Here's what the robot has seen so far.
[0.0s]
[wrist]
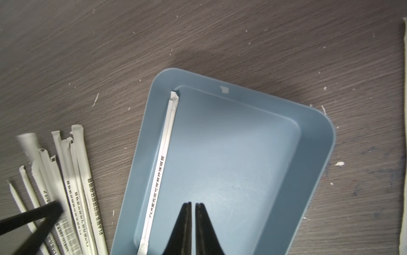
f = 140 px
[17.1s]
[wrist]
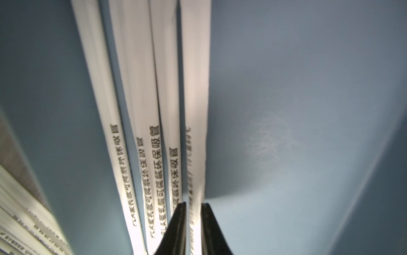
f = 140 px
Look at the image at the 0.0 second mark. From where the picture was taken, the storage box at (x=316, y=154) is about 0.143 m away.
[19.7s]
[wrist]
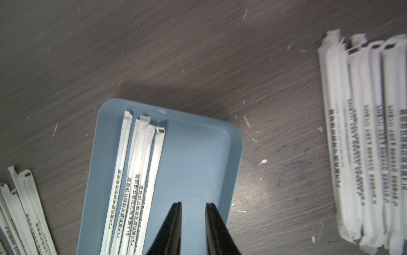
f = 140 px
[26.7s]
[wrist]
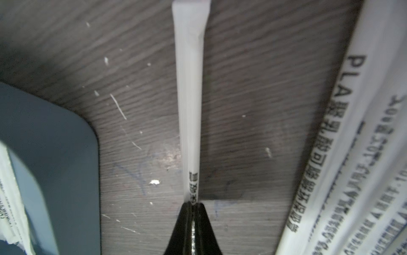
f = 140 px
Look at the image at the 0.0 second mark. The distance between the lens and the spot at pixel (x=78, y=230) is 0.250 m.
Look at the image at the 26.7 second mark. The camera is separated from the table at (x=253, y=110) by 0.071 m.
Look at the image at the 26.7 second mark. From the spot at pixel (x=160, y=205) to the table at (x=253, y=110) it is 0.101 m.
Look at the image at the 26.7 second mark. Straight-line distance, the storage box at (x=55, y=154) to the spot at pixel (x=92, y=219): 0.082 m.
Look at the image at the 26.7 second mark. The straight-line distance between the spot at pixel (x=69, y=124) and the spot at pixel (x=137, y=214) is 0.089 m.
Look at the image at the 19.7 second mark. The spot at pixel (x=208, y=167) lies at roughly 0.203 m from the camera.
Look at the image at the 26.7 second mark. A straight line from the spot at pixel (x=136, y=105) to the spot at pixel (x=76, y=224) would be 0.101 m long.
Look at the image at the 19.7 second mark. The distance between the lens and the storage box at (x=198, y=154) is 0.205 m.
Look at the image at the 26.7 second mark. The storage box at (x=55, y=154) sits 0.080 m from the camera.
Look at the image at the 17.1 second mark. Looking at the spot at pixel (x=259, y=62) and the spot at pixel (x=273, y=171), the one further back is the spot at pixel (x=273, y=171).
